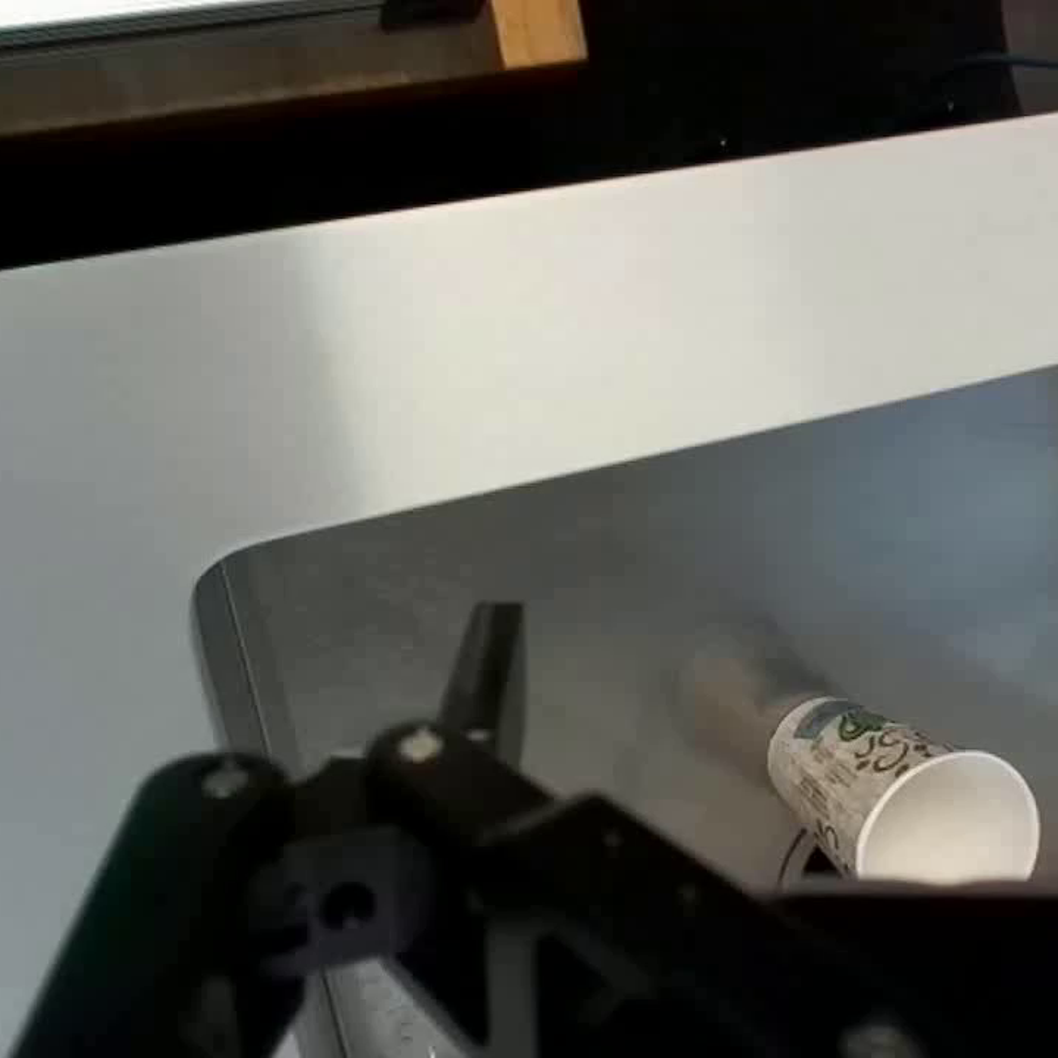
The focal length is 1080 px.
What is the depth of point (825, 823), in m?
0.477
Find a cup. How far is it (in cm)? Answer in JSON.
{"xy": [888, 786], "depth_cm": 43.9}
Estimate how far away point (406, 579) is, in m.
0.480
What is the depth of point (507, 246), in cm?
32.3
